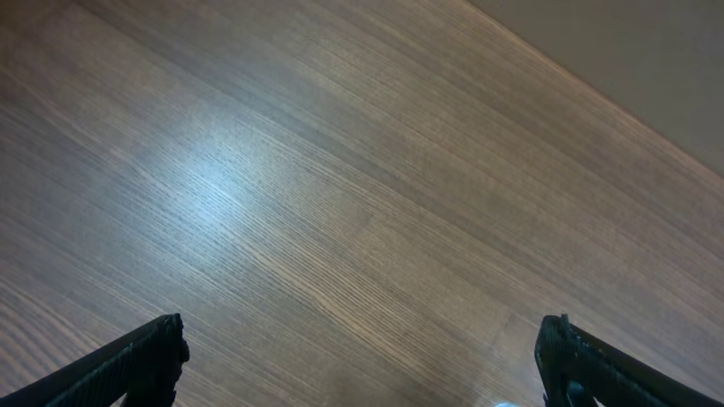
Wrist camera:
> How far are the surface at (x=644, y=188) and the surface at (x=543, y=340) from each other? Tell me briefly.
Looks like 422 mm.
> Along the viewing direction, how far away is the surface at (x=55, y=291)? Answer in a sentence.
I'd estimate 303 mm.
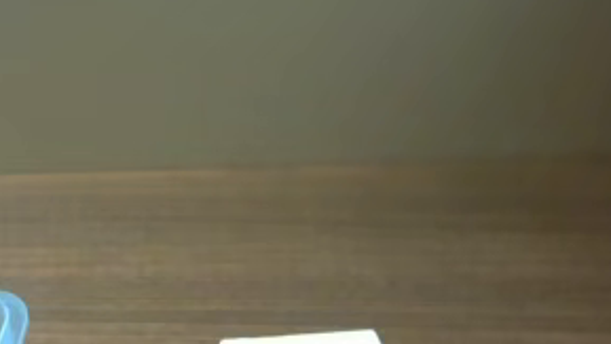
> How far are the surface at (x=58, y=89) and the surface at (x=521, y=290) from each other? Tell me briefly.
Looks like 395 mm.
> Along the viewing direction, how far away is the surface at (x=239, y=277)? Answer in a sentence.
I'd estimate 470 mm.
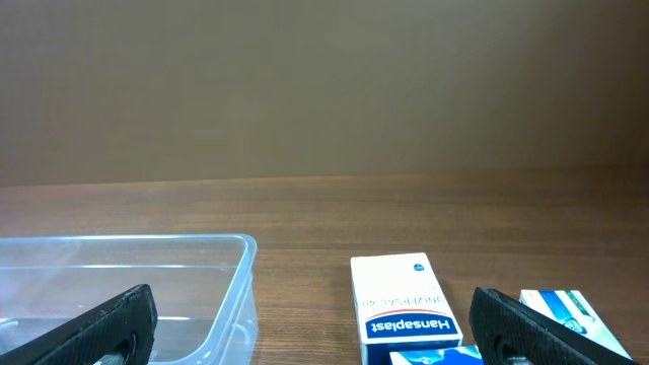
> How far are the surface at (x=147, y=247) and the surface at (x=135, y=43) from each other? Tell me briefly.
Looks like 414 mm.
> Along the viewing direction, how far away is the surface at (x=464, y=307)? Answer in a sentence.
I'd estimate 327 mm.
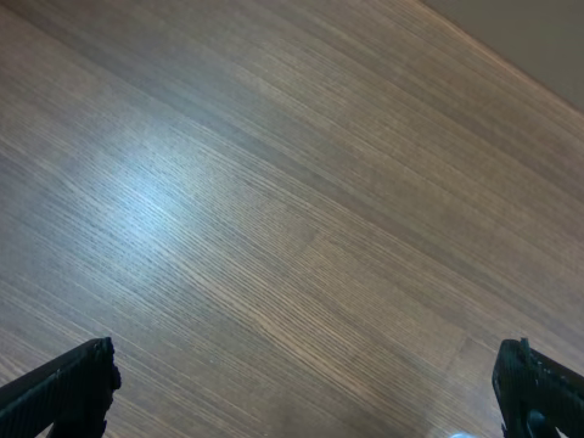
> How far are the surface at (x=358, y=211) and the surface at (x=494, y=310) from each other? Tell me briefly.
Looks like 156 mm.
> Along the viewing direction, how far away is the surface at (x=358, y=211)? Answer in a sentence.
I'd estimate 367 mm.
